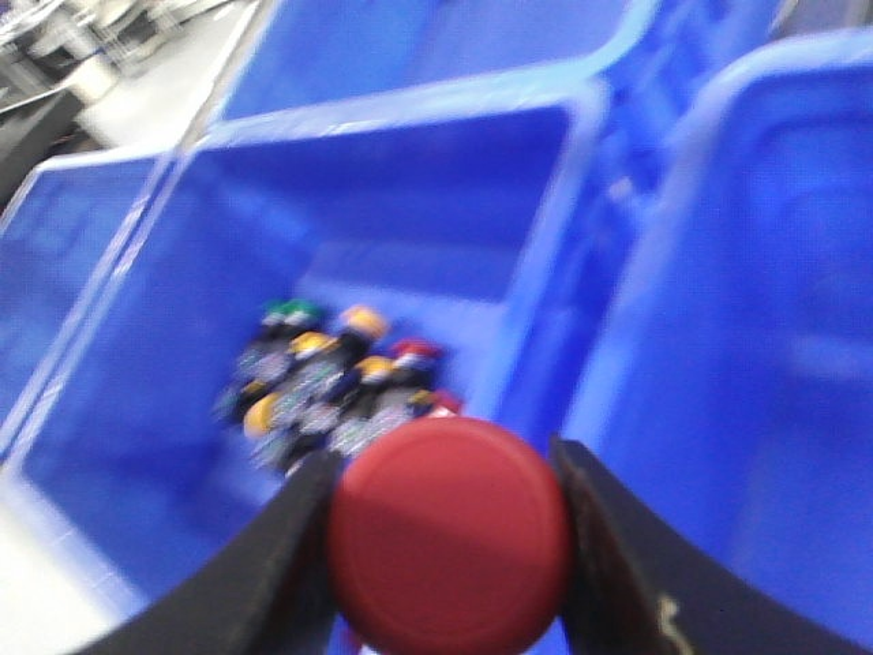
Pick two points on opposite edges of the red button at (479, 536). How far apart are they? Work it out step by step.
Physical span ≈ 3.5 cm
Edge pixels: (329, 536), (569, 536)
Span in pixels = 569 − 329 = 240 px
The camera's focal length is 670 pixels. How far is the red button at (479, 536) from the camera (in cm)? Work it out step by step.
Distance = focal length × physical span / span in pixels = 670 × 3.5 / 240 = 9.8 cm
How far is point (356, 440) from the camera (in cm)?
51.1
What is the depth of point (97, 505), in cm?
55.3
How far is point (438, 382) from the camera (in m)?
0.52
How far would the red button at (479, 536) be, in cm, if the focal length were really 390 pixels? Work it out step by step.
Distance = focal length × physical span / span in pixels = 390 × 3.5 / 240 = 5.7 cm
